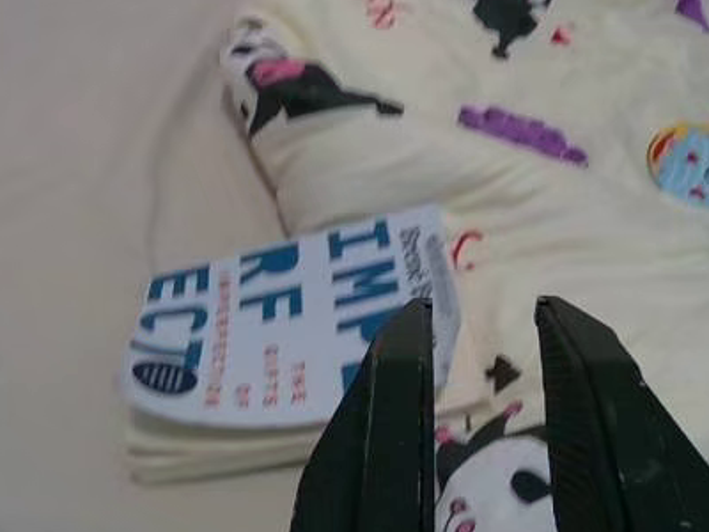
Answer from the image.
Query: What is the depth value of the book at [295, 312] (centimetres)? Round it. Tell me briefly.
Result: Maybe 44 cm.
Query: Tell which is farther away: the spot at [25, 359] or the spot at [116, 146]. Answer in a sentence.
Result: The spot at [116, 146] is further away.
Query: For my depth test, please say which of the spot at [277, 89] and the spot at [222, 465] is the farther object. Answer in a sentence.
Result: I think the spot at [277, 89].
Query: Can you tell how far the spot at [62, 146] is from the camera (centimetres)? Round it. Tell me briefly.
Result: Estimated at 58 cm.
